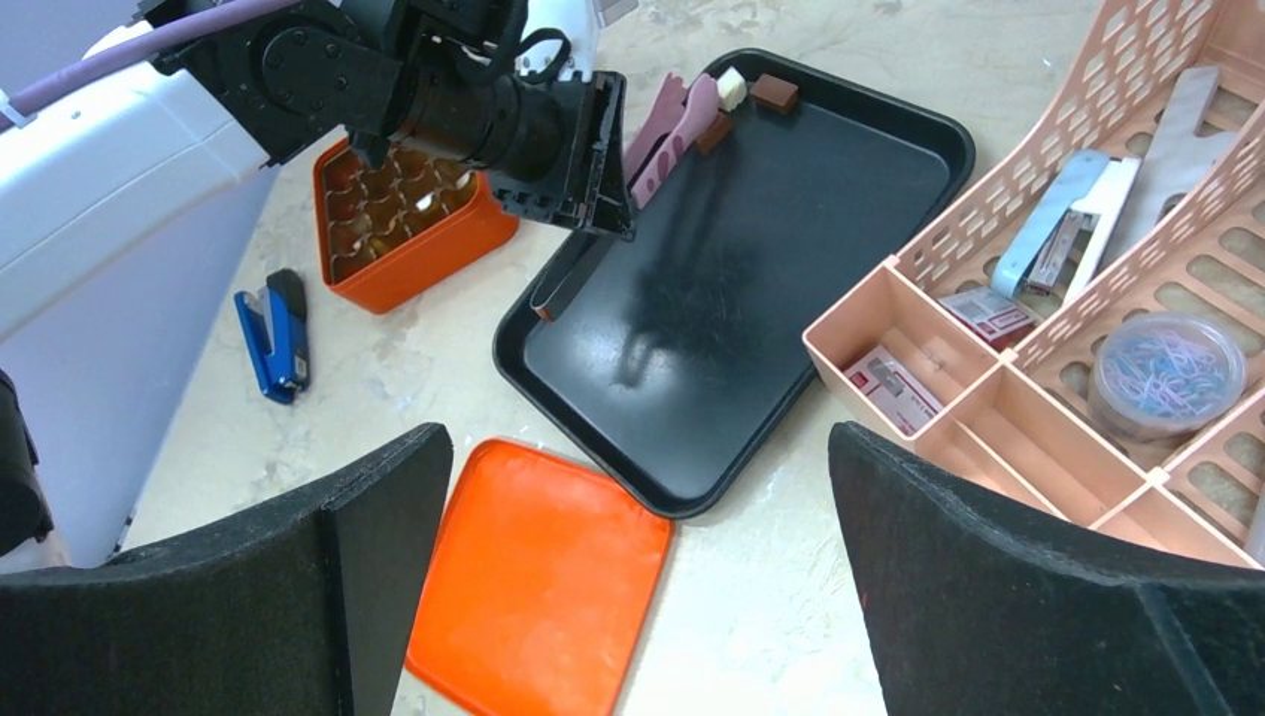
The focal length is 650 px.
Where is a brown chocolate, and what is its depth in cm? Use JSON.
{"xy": [774, 93], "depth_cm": 52.1}
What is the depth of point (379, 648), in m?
0.109
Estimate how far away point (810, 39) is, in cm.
54.6
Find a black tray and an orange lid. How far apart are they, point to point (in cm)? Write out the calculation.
Black tray: at (666, 372), depth ≈ 49.4 cm
Orange lid: at (551, 548), depth ≈ 47.9 cm
Offset in the image plane ≈ 15.6 cm
Depth offset = 49.4 - 47.9 = 1.5 cm
Distance = sqrt(offset in the image plane^2 + depth offset^2) = sqrt(15.6^2 + 1.5^2) = 15.7 cm
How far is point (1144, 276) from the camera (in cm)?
38.0
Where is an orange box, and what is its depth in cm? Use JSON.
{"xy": [384, 279], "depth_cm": 59.5}
